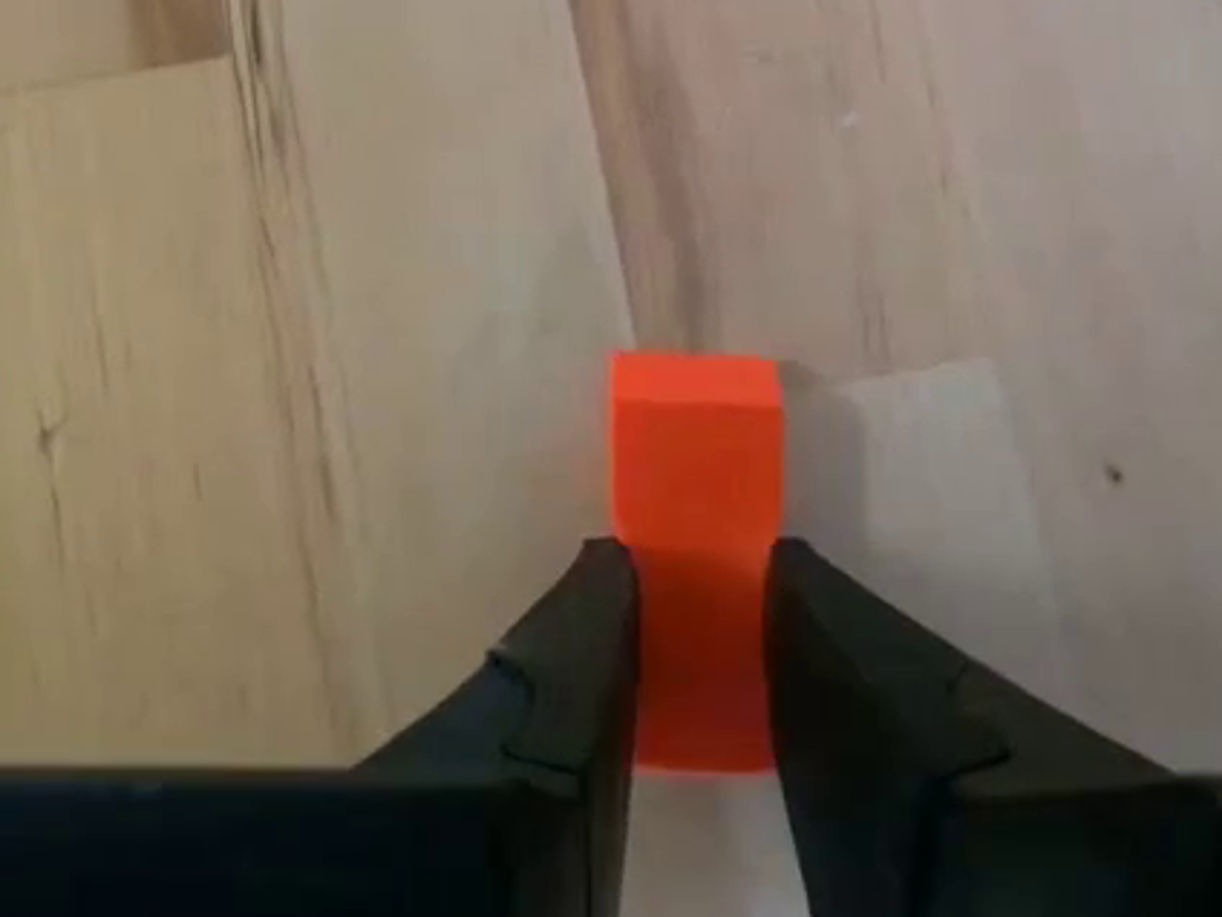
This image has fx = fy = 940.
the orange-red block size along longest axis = 0.041 metres.
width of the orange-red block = 0.014 metres.
